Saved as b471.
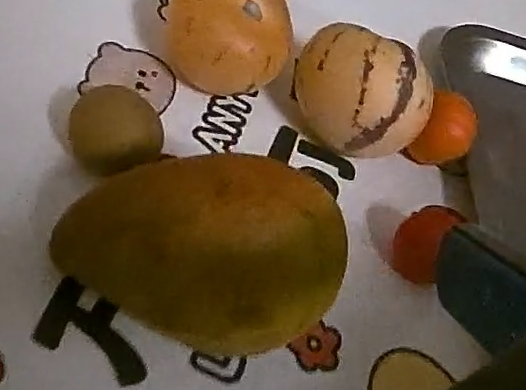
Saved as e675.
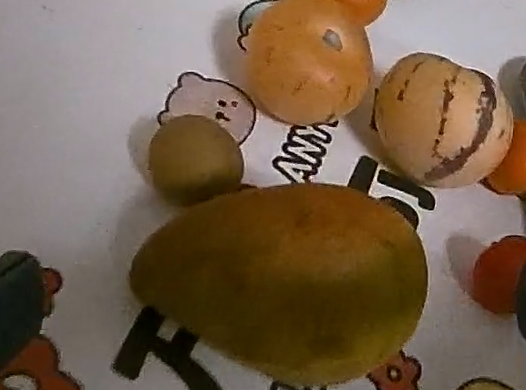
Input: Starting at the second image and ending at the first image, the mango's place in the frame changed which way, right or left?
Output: left
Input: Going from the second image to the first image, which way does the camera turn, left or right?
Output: right
